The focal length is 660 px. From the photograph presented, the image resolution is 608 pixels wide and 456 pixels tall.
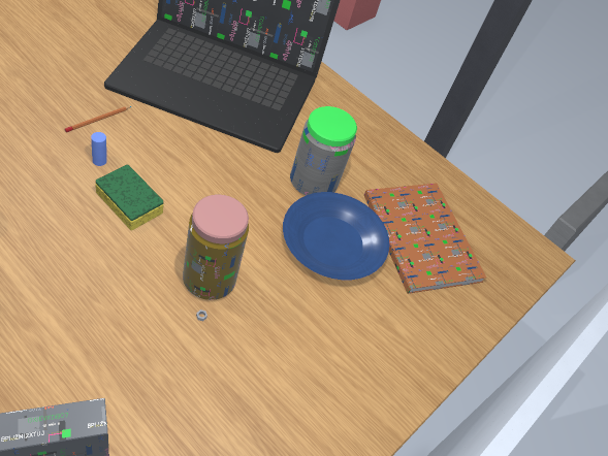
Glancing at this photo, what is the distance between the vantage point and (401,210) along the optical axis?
42.30 inches

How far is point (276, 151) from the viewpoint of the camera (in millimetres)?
1109

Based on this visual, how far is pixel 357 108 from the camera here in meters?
1.230

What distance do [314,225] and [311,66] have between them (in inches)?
14.10

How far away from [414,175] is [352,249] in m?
0.217

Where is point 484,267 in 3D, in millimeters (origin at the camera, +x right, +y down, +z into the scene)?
(286, 63, 1057)

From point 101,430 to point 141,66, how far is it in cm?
74.3

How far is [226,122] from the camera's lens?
111.8 cm

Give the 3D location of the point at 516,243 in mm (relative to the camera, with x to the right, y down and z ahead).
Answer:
(351, 26, 1104)

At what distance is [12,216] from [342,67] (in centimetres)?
191.9

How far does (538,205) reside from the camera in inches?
94.16

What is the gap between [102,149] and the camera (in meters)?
0.990

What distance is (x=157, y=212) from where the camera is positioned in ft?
3.181

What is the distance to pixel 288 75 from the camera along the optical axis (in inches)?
48.37

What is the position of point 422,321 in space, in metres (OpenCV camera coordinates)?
(0.173, 0.136, 0.968)

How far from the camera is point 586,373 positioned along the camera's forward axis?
1987 mm

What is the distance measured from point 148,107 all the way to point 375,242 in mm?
450
